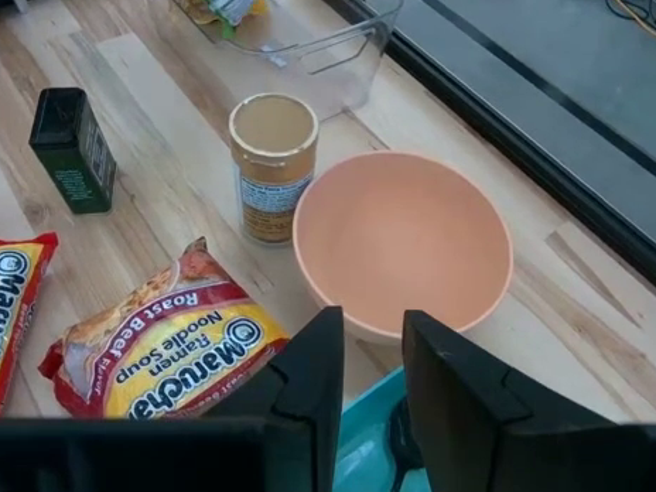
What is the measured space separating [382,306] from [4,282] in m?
0.258

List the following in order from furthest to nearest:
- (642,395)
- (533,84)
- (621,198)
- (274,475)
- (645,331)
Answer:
(533,84)
(621,198)
(645,331)
(642,395)
(274,475)

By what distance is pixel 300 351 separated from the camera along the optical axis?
8.0cm

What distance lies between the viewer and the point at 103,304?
0.338 metres

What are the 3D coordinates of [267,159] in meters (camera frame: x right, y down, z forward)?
(-0.037, -0.054, 0.285)

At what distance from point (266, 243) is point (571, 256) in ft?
0.883

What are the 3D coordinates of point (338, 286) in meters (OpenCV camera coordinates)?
(0.008, 0.031, 0.349)

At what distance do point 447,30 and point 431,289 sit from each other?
2.107 metres

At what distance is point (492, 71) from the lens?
78.18 inches

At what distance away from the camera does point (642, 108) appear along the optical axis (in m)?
1.948

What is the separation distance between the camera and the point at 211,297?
0.297 m

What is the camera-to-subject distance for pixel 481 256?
32.8cm

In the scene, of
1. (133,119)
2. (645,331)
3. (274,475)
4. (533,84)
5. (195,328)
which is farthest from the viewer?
(533,84)

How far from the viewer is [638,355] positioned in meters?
0.361

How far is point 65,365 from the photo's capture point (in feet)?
0.913

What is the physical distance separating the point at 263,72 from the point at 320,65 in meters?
0.118

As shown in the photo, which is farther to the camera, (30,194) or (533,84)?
(533,84)

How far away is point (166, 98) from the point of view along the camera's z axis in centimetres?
45.8

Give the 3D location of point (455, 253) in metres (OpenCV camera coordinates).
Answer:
(0.098, 0.006, 0.349)

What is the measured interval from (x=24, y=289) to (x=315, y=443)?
0.319 meters

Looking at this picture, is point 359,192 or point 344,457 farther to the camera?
point 359,192

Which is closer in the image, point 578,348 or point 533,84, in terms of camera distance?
point 578,348

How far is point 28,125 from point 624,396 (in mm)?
553
